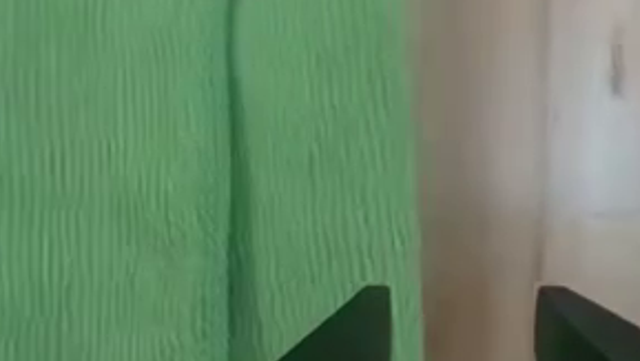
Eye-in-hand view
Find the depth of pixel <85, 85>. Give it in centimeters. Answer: 15.7cm
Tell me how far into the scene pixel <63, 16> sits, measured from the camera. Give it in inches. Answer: 6.2in
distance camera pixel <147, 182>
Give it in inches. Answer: 6.1in
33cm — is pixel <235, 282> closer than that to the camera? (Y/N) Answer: Y
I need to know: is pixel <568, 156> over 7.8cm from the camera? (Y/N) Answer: Y
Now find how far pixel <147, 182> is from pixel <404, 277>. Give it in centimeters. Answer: 5.7cm
